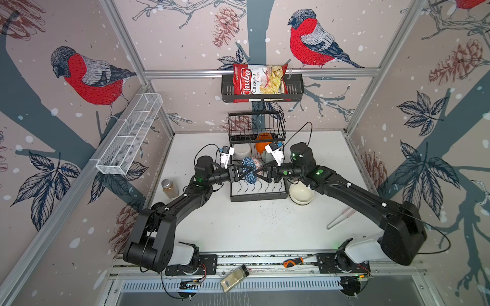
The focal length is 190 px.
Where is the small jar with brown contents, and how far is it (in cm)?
(167, 185), 86.0 cm
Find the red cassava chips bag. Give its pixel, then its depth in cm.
(259, 83), 88.7 cm
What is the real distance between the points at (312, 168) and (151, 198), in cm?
84.9
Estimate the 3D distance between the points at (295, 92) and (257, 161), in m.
0.45
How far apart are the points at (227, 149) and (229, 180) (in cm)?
12.4
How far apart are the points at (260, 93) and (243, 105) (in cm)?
24.8
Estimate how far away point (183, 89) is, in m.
1.04
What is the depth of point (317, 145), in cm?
116.0
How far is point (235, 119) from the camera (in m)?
1.18
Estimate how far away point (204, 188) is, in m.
0.67
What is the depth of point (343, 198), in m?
0.53
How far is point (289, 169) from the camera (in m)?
0.67
